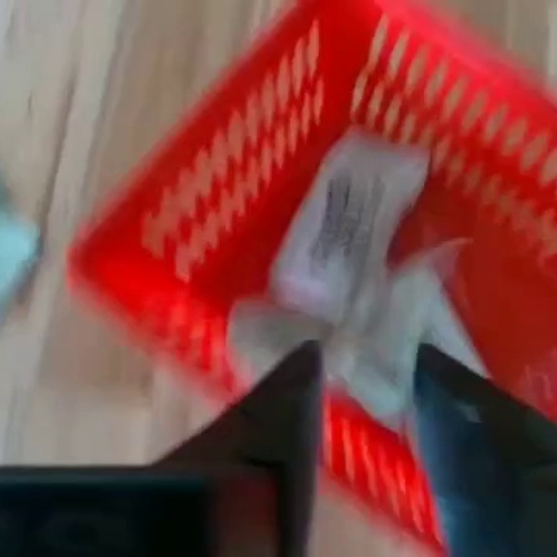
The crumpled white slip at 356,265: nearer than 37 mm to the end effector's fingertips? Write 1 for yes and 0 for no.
0
